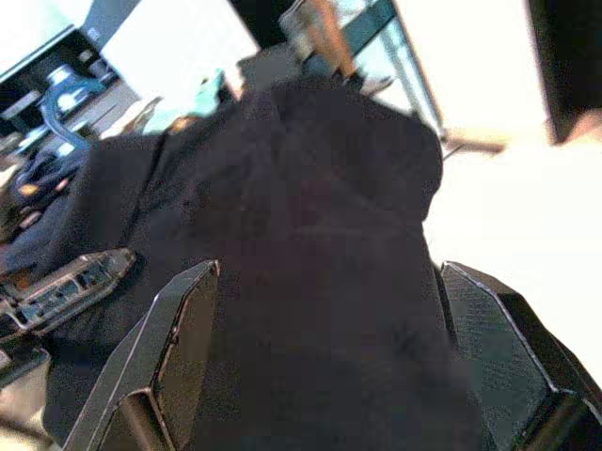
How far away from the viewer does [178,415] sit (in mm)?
74

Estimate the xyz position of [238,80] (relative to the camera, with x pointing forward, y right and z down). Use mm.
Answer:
(1221, -200, -451)

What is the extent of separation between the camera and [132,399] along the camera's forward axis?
0.212 feet

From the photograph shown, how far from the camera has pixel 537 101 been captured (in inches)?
40.22

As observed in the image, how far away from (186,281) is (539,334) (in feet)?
0.25

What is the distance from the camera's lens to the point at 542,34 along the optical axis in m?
0.88

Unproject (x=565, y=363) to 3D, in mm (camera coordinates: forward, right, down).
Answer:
(69, 49, 26)

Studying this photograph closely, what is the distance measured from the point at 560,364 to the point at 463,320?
1.15 inches

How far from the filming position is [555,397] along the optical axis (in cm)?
6.5

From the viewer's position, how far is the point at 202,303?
0.304 feet

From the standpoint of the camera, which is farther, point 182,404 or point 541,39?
point 541,39

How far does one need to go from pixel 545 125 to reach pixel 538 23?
28.5cm

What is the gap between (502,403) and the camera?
3.12 inches

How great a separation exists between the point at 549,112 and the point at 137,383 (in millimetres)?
1193

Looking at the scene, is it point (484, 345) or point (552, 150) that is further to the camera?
point (552, 150)

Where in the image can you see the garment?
[301,272]

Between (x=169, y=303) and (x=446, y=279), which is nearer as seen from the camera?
(x=169, y=303)

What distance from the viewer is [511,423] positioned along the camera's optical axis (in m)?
0.08
